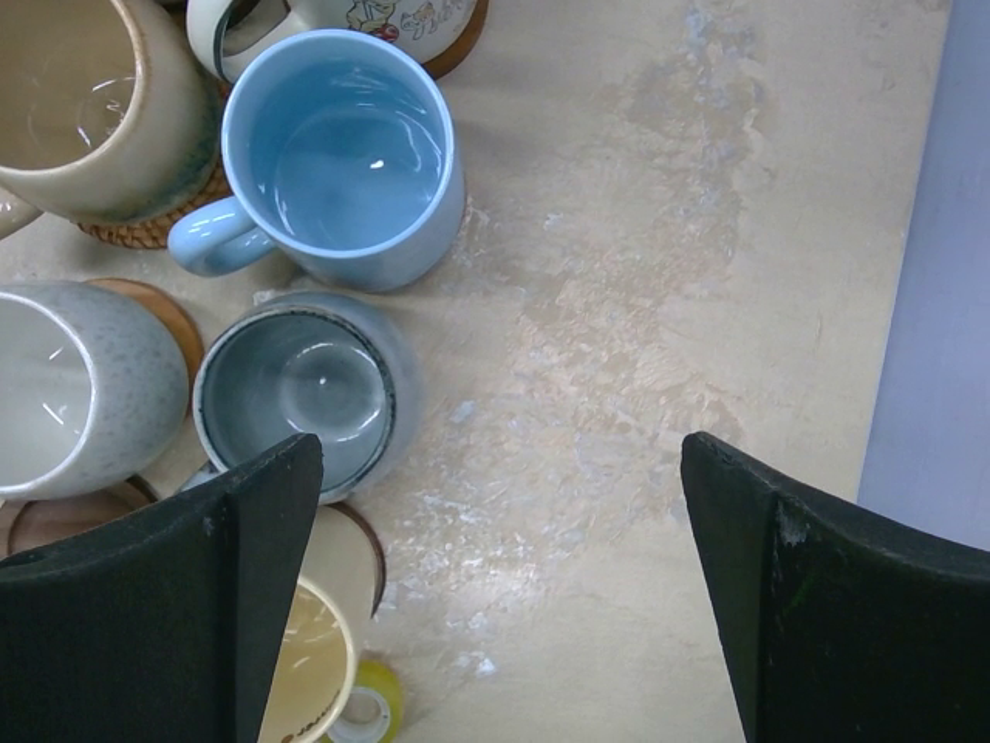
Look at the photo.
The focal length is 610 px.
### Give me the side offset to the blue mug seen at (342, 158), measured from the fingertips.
That's 8.4 centimeters left.

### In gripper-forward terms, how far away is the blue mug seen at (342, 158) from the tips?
20.7 centimeters in the pointing direction.

